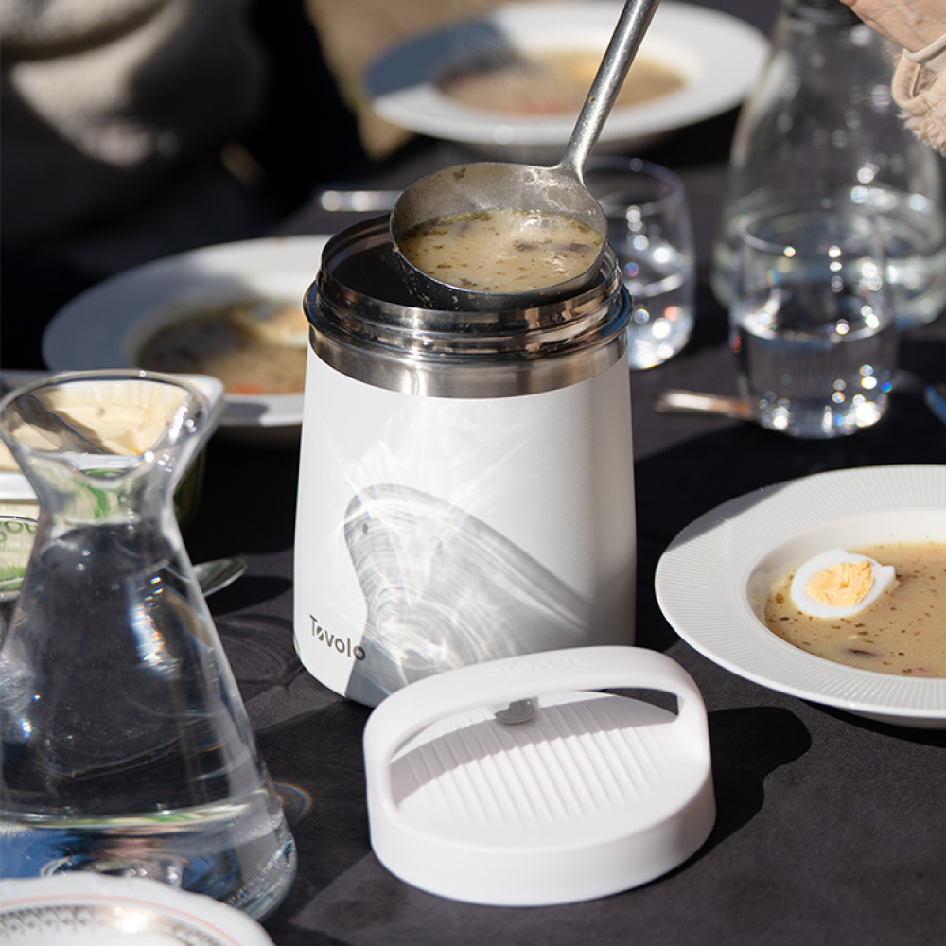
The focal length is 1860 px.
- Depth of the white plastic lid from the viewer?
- 70.7 cm
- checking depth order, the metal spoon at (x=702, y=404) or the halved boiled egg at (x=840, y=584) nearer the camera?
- the halved boiled egg
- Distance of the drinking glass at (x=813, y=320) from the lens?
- 100.6 cm
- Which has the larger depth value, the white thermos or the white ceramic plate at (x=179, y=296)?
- the white ceramic plate
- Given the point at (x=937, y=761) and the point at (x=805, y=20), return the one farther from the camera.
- the point at (x=805, y=20)
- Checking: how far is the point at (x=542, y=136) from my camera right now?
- 132.1 cm
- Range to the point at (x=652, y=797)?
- 69.6 cm
